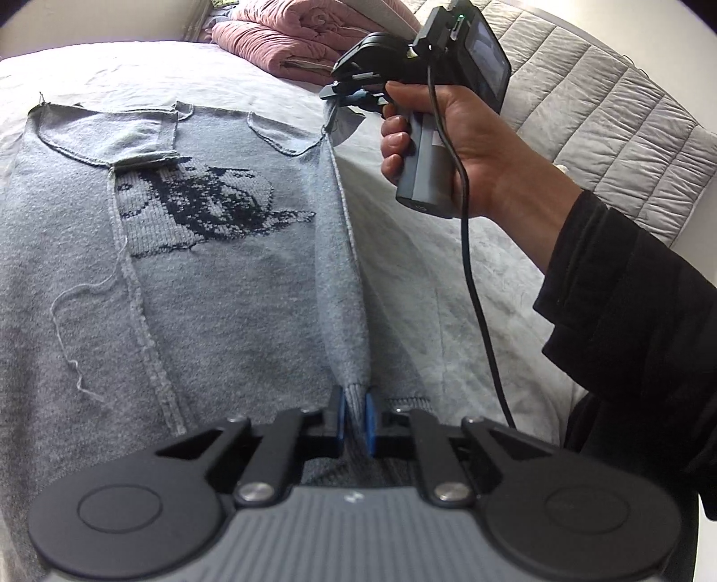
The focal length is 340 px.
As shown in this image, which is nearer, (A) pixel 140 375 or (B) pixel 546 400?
(A) pixel 140 375

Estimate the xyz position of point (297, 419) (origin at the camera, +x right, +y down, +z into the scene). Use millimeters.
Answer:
(-16, 30, 93)

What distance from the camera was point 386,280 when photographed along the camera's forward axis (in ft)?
0.910

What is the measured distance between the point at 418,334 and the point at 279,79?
2.924 feet

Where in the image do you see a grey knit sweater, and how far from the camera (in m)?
(215, 287), 0.183 m

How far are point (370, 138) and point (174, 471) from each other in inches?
25.40

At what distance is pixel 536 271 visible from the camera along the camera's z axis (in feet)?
1.577

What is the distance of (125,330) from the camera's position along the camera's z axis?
0.447ft

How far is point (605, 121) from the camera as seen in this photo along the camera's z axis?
2.054 ft

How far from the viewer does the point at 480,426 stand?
0.087 m

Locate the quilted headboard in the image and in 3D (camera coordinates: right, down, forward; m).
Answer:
[605, 117], at (0.724, -0.572, 0.624)

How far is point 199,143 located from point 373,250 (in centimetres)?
23.0

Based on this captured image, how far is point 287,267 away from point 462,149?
14.5 centimetres

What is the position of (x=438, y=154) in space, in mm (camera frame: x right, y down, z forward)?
(58, -111, 206)

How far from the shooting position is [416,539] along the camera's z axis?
0.155 ft

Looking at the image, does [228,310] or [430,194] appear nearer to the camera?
[228,310]

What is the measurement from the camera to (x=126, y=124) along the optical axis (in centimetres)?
26.1

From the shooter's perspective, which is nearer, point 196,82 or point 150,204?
point 150,204

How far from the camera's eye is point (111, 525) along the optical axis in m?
0.040
